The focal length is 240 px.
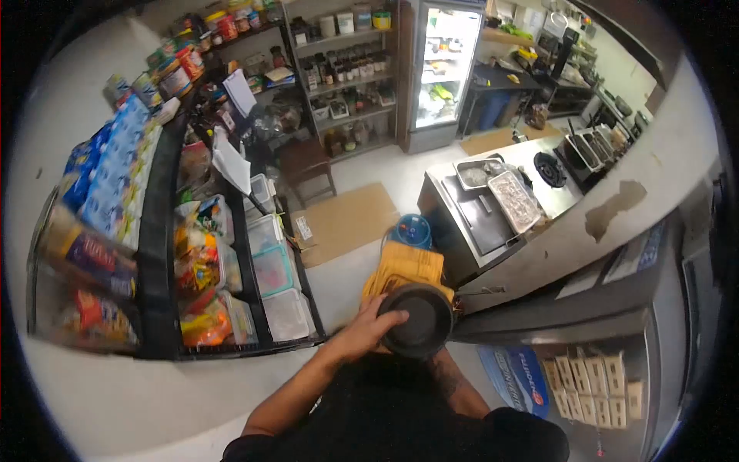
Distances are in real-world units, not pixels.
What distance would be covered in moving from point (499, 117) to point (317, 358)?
9.277 ft

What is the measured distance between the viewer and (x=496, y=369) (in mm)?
514

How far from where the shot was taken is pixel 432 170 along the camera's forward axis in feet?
3.871

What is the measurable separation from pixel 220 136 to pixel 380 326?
95.6cm

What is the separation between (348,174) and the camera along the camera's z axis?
2.002m

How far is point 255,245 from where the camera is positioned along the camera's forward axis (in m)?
1.167

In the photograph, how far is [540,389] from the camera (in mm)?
323

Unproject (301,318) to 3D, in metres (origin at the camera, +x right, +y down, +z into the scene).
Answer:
(-0.287, 0.369, 0.961)

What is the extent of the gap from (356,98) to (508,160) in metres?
1.303

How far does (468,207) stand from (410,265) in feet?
2.326

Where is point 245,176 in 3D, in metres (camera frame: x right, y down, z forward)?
(-0.550, -0.260, 0.944)

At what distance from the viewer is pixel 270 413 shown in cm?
28.0

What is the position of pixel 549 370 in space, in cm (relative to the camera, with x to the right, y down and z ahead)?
(34.2, 25.6, 29.0)

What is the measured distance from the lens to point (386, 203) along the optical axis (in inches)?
79.36

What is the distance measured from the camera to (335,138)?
1.968 metres

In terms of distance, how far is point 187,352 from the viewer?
32.1 cm

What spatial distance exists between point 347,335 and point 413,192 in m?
1.856

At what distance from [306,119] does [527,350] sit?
1928mm
